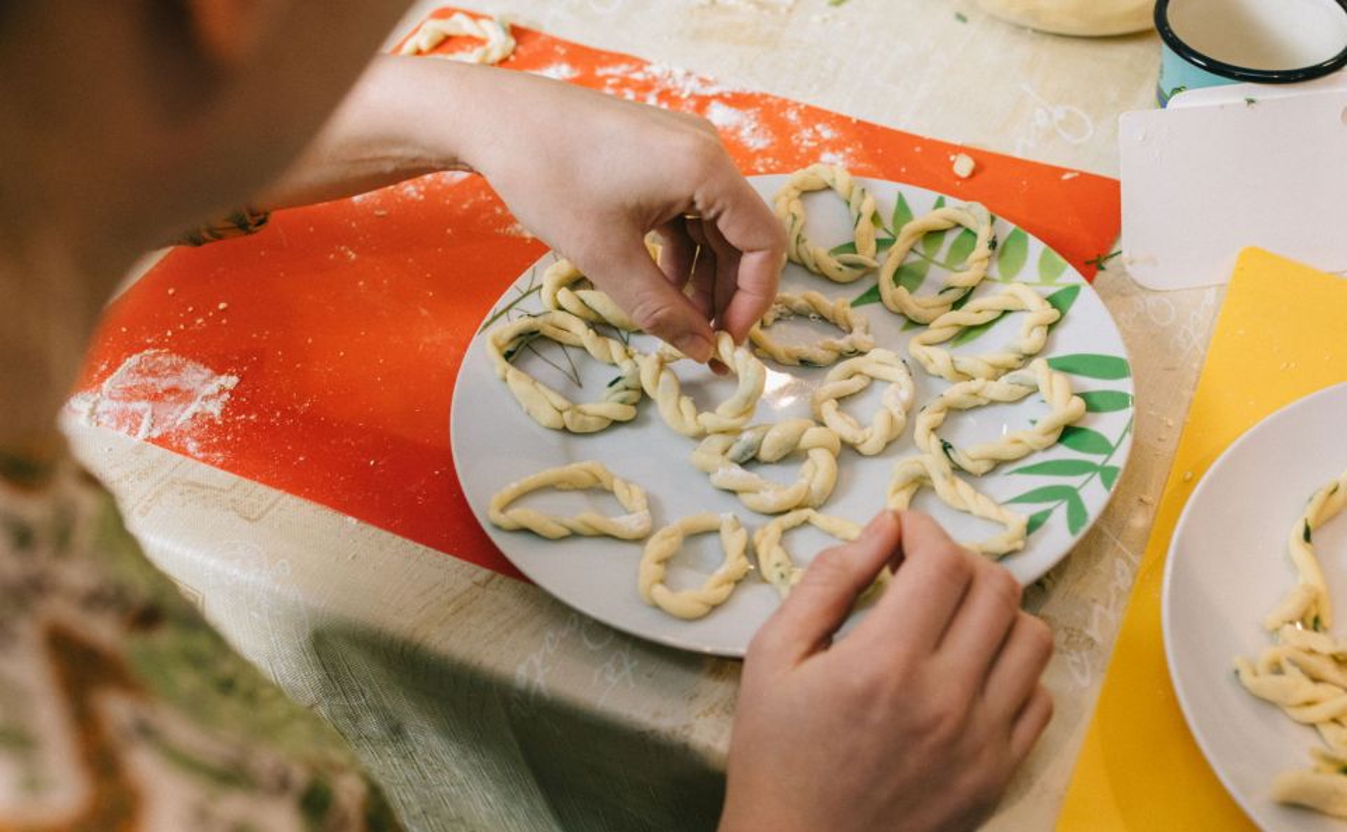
- For this image, determine the depth of the pasta dough with herbs located at (581, 521). Give it in cm.
- Somewhere near 58.0 cm.
- Measure how much further back the spot at (1213, 145) is relative to the spot at (448, 683). Give it in cm.
- Around 9.3 cm deeper.
- If you stretched a string from the spot at (1277, 612) straight to the twisted dough ring located at (1001, 393), how long would it be? Give it in cm.
- Around 13.0 cm.
- Of the spot at (1277, 612) and the white ceramic plate located at (789, 389), which lies nearer to the camera?
- The spot at (1277, 612) is closest.
- Let me know whether the twisted dough ring located at (1001, 393) is farther from the camera than 90 cm. True or false?
- false
- What is the true 3D distance from the white ceramic plate located at (789, 389) to the pasta dough with herbs located at (581, 521)? Give it in cm.
- My estimate is 11.3 cm.
- depth from camera for the spot at (568, 430)
Give it in cm.
- That's 62.4 cm.
